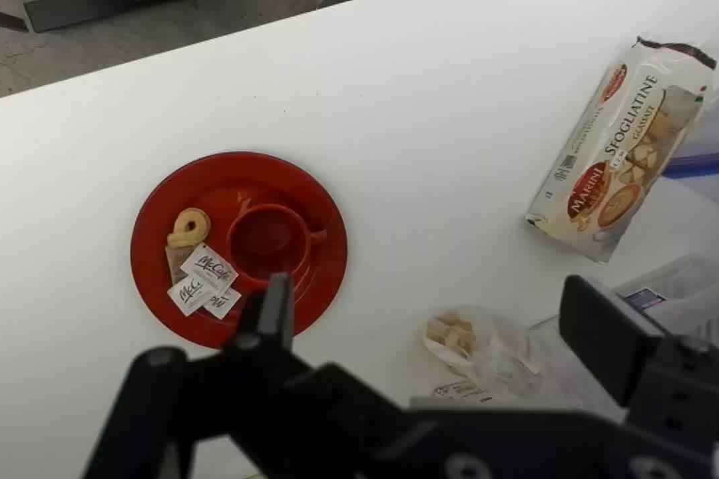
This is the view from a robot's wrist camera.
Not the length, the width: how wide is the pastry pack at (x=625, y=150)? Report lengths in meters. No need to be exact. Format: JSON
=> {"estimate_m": 0.12}
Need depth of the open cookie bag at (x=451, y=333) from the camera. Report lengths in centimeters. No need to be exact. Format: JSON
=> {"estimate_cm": 67}
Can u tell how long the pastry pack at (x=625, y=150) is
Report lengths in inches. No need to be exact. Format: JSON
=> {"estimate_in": 11}
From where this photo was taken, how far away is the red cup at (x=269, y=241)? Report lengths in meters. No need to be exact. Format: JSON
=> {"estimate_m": 0.59}
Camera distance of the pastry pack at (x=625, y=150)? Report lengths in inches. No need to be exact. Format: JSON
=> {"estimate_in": 23}
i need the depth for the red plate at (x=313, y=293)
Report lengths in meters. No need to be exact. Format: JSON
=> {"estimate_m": 0.63}
